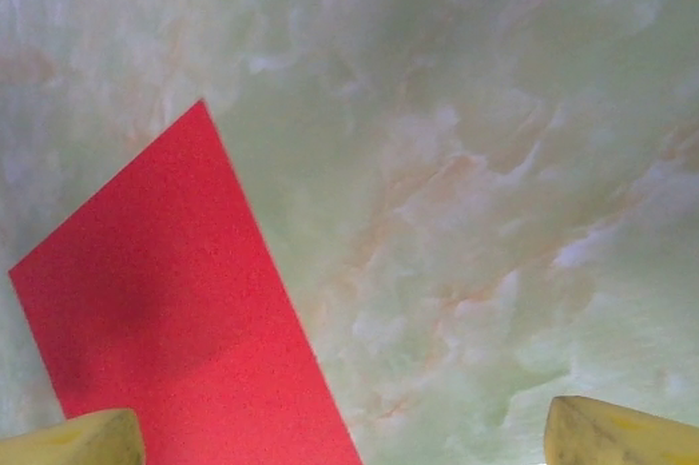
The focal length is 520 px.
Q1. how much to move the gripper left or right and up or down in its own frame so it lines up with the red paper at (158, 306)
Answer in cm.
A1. You'd move 7.7 centimetres to the left and 5.4 centimetres down.

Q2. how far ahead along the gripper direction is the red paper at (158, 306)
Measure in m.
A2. 0.120 metres from the fingertips.

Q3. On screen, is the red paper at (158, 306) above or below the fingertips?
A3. In the image, the red paper at (158, 306) is above the fingertips.

